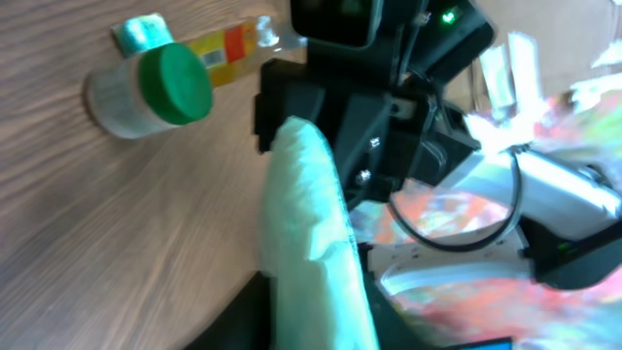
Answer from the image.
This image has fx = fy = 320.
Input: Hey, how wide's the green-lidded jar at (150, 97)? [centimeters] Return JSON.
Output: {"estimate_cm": 6.2}
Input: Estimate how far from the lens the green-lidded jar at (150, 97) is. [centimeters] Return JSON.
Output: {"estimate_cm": 25.0}
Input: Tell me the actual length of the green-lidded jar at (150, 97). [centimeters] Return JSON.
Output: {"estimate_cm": 10.2}
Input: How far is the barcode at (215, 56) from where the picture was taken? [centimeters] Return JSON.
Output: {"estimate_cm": 34.8}
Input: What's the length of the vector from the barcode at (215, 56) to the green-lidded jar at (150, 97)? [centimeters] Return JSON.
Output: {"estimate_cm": 12.2}
